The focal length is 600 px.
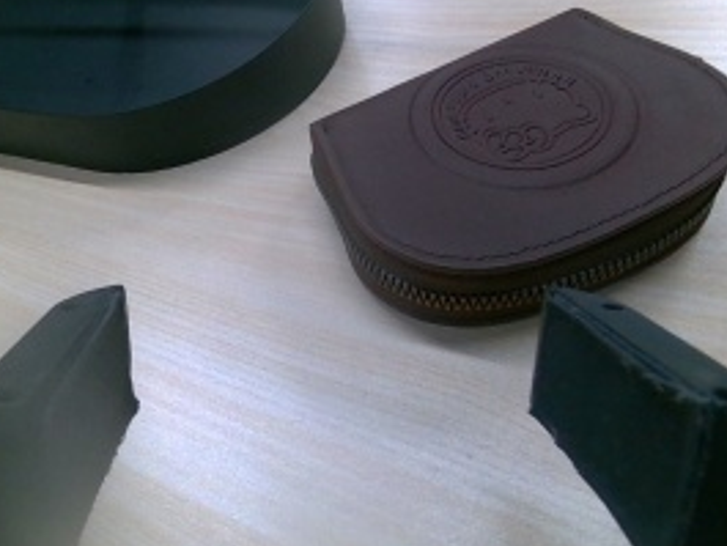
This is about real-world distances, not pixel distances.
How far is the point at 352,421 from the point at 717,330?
9.3 cm

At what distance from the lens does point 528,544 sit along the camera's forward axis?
135 mm

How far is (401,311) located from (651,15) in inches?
6.22

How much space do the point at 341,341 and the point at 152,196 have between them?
100mm

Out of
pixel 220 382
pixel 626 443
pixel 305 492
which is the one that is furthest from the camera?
pixel 220 382

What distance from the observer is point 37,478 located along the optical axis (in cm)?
6.3

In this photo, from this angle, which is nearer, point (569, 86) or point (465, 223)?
point (465, 223)

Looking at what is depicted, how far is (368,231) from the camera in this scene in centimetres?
15.8

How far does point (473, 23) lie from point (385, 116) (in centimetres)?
9.6

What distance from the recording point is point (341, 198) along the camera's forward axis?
169 millimetres

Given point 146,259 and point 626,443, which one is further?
point 146,259

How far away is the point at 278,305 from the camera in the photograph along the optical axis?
18.1 cm

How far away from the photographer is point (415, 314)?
0.544 feet

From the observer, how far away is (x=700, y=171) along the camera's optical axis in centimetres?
15.7

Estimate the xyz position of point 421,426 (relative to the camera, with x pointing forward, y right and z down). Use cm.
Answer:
(15.4, 1.4, 3.9)

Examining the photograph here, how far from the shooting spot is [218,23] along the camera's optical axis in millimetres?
280

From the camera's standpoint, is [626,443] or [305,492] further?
[305,492]

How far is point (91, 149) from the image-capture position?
0.220 metres

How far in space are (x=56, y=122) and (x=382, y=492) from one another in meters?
0.176

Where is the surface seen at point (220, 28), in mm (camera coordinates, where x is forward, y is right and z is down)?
(276, -67, -115)

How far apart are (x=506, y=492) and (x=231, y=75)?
15.7cm

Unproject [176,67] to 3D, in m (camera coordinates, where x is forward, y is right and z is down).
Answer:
(0.264, -0.085, -0.094)

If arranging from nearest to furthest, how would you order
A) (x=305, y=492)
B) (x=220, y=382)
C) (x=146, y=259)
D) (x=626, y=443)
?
(x=626, y=443) < (x=305, y=492) < (x=220, y=382) < (x=146, y=259)
